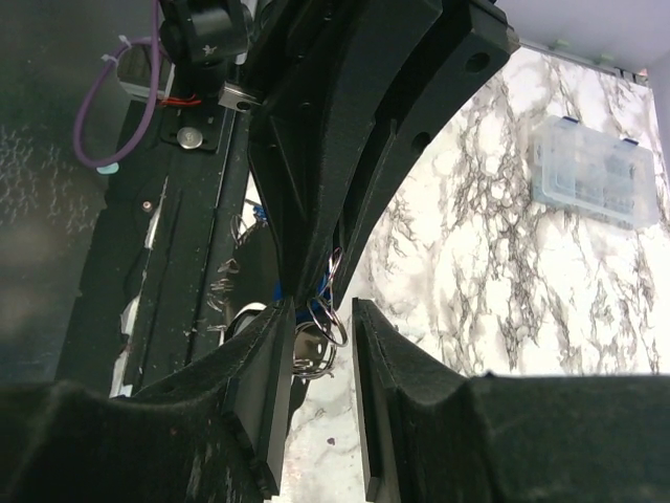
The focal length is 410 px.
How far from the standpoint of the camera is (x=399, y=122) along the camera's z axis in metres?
0.144

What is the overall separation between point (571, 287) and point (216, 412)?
65.0 centimetres

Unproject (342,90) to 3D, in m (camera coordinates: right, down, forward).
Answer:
(0.001, -0.051, 0.128)

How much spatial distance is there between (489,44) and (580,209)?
0.587m

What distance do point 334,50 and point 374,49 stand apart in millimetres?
18

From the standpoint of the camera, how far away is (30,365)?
407 mm

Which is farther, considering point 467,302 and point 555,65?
point 555,65

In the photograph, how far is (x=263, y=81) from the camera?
0.556ft

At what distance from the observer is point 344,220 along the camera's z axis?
0.522ft

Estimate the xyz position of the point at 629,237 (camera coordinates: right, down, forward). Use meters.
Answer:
(0.472, -0.028, 0.657)

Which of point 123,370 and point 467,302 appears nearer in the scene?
point 123,370

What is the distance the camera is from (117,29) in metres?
0.522

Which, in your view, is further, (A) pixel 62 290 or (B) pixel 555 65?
(B) pixel 555 65

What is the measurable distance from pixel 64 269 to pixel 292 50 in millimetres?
414

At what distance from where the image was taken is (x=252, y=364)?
8.6 cm

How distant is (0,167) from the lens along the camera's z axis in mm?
447

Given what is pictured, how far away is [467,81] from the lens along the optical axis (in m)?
0.137

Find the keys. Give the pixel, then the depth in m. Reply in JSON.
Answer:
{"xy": [311, 307], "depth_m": 0.163}
